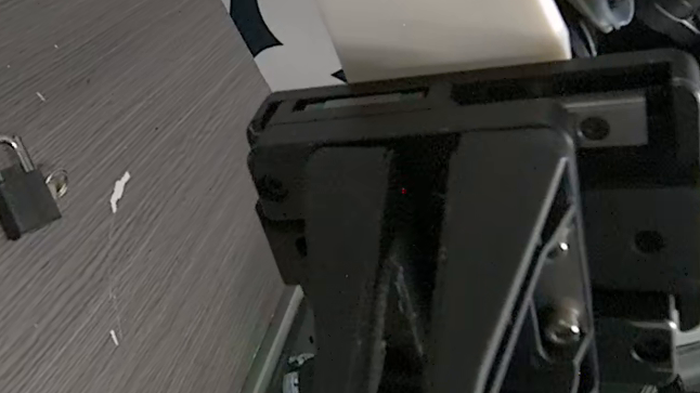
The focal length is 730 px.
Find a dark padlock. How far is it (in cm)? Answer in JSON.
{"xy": [25, 194], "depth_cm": 37.5}
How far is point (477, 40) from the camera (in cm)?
15.4
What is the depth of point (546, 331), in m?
0.152
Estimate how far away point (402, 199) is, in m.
0.152
